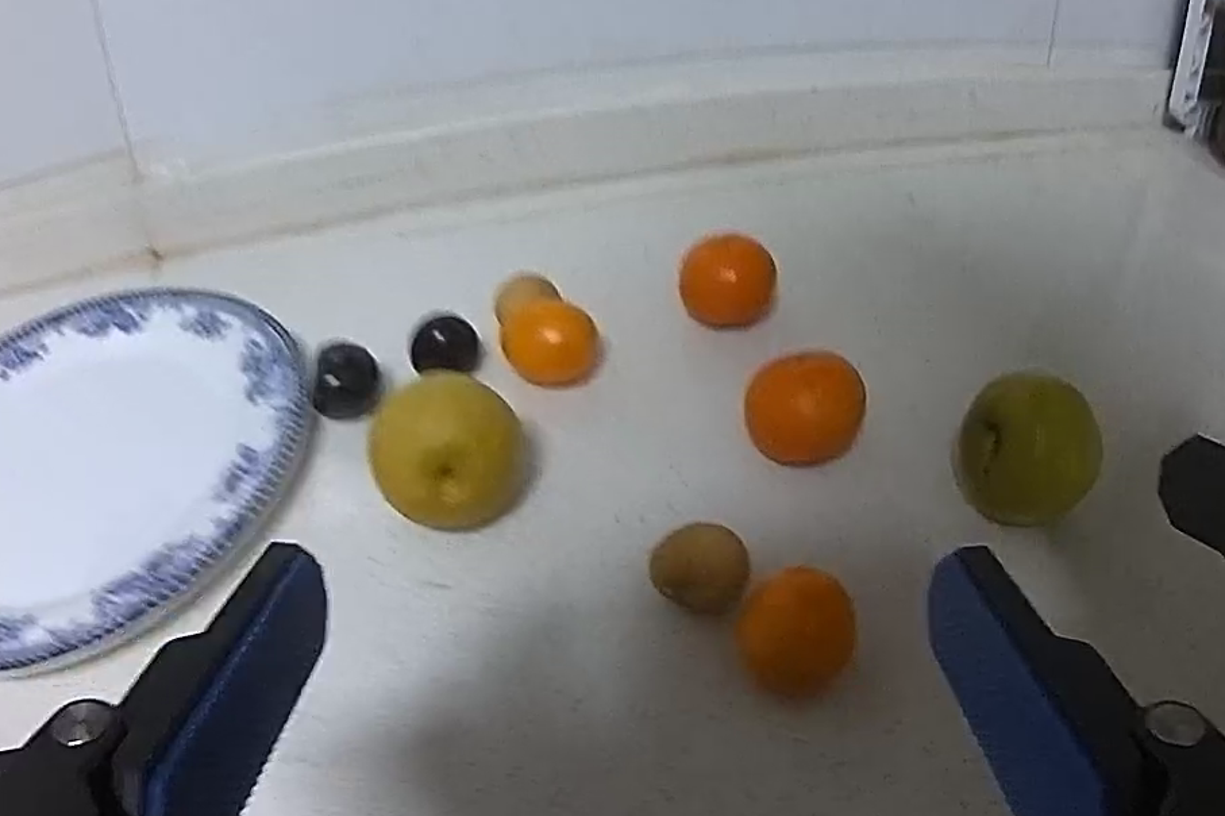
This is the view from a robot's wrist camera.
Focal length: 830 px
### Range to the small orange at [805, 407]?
26.4 cm

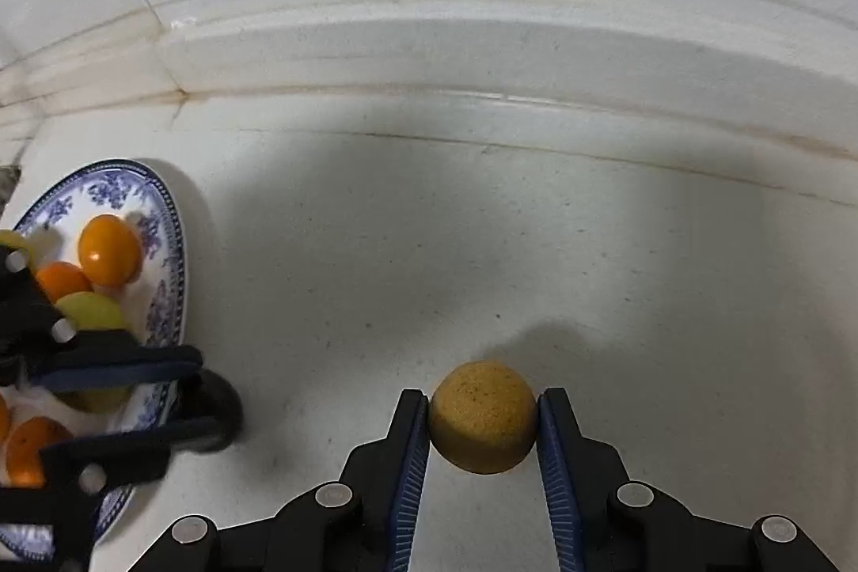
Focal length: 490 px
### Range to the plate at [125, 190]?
20.6 cm

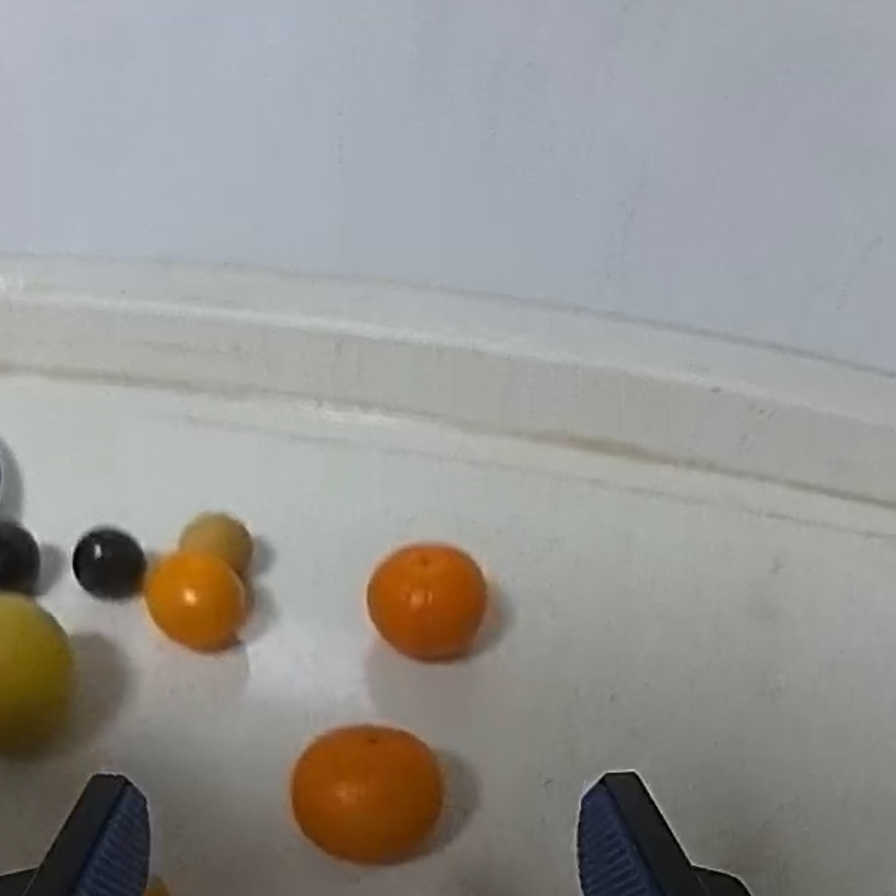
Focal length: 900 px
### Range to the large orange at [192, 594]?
29.5 cm

